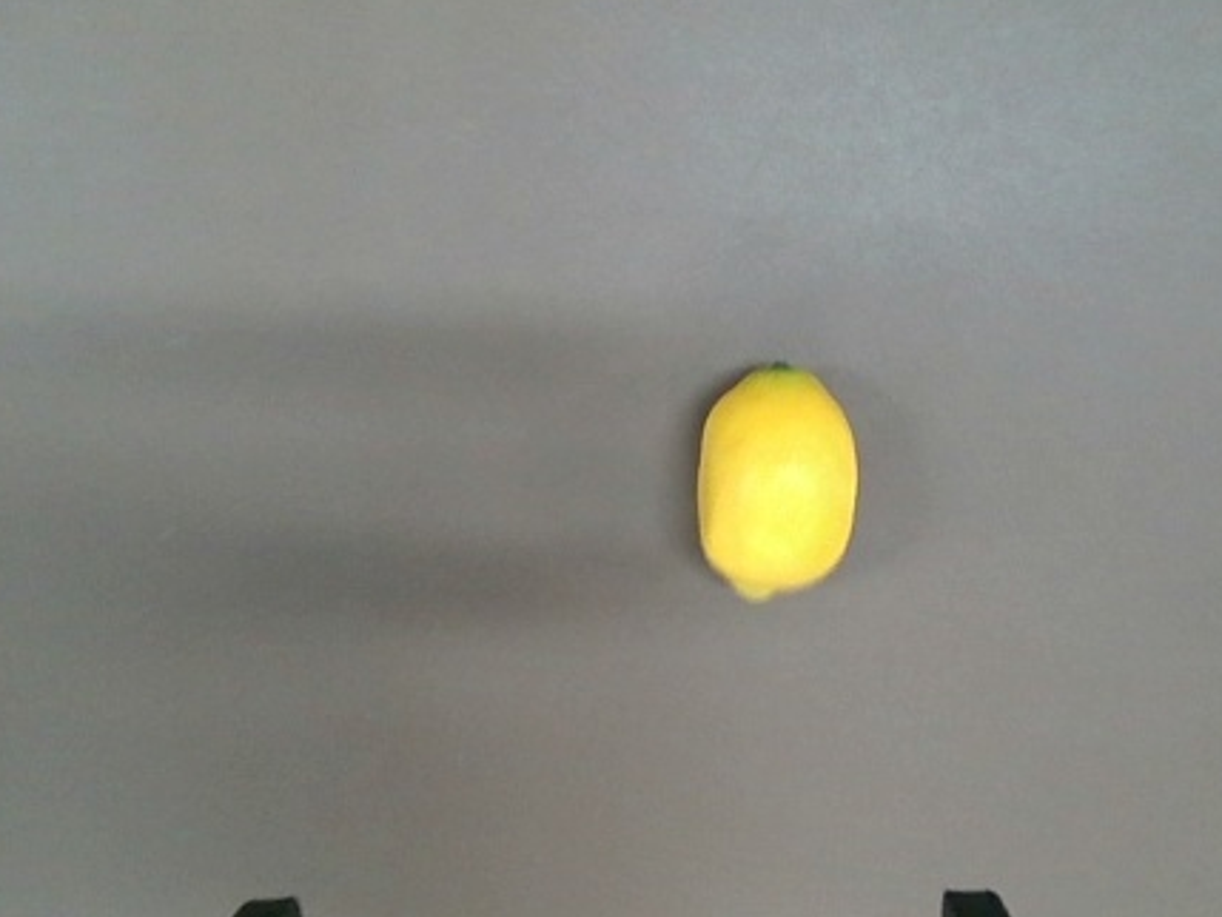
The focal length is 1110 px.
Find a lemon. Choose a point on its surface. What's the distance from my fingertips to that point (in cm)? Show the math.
Where the fingertips would meet: pixel (624, 915), depth ~ 16.4 cm
Lemon: pixel (781, 474), depth ~ 39.9 cm
Forward = object depth - fingertip depth = 39.9 - 16.4 = 23.5 cm
Right of the fingertips ~ 4.2 cm
Down from the fingertips ~ -7.4 cm
Distance = sqrt(forward**2 + right**2 + down**2) = sqrt(23.5**2 + 4.2**2 + (-7.4)**2) = 25.0 cm
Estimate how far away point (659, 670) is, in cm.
47.6
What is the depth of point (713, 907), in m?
0.505
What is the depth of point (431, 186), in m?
0.423
